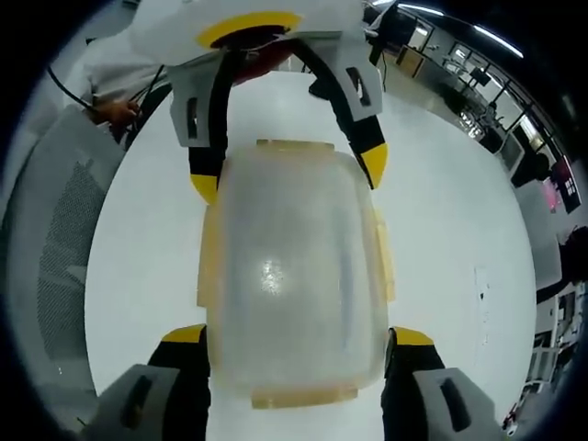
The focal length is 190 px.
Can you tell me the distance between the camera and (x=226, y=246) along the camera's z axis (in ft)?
0.48

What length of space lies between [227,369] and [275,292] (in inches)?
2.87

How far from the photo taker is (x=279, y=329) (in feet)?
0.42

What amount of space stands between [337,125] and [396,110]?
0.20 m

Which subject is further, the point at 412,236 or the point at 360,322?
the point at 412,236

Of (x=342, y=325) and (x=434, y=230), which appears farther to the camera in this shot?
(x=434, y=230)

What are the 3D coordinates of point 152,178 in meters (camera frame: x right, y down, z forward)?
(-0.187, -0.074, 0.198)

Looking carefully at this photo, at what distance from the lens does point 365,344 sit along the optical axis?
0.13m

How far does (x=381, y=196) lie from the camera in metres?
0.23

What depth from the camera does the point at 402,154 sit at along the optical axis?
26.8cm

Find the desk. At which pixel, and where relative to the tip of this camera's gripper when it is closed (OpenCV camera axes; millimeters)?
(450, 230), offset (231, -62, 101)

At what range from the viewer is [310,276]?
0.15 m

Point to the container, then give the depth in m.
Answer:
[292,266], 0.148 m

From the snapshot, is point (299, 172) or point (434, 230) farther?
point (434, 230)

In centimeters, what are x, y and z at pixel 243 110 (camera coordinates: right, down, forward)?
(-8.3, -19.9, 25.8)

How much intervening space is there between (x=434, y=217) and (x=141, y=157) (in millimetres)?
449

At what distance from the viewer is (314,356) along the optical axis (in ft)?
0.40

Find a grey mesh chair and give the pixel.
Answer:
(55, 239)

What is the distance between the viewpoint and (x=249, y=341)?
0.12 meters

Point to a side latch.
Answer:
(383, 257)

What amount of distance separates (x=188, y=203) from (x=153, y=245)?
6.2 cm
